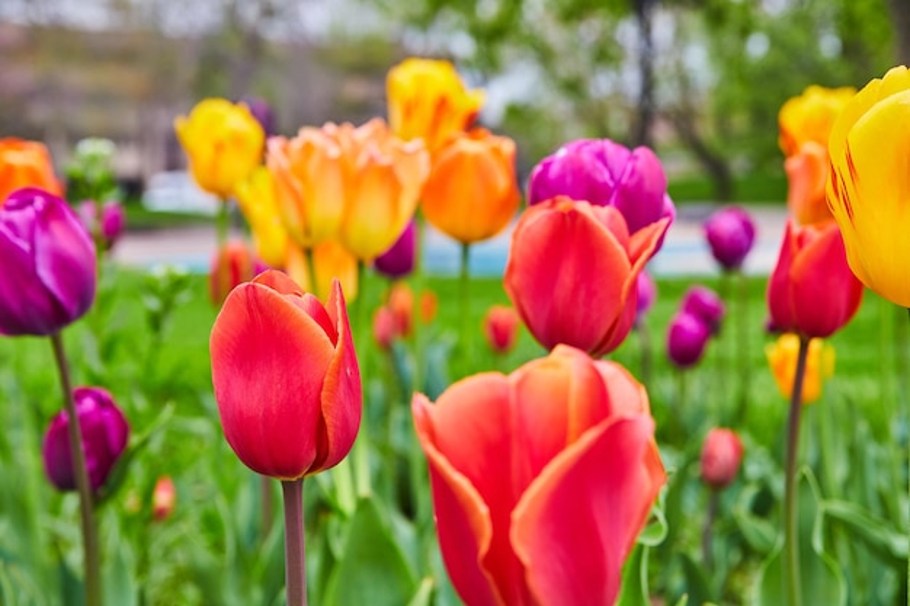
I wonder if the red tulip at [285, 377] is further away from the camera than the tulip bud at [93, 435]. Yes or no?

no

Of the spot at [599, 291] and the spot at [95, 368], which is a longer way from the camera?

the spot at [95, 368]

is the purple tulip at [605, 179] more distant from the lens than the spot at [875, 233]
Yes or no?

yes

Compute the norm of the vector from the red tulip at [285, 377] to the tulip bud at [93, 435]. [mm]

301 millimetres

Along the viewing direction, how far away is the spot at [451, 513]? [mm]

532 millimetres

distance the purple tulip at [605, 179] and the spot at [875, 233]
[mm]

160 millimetres

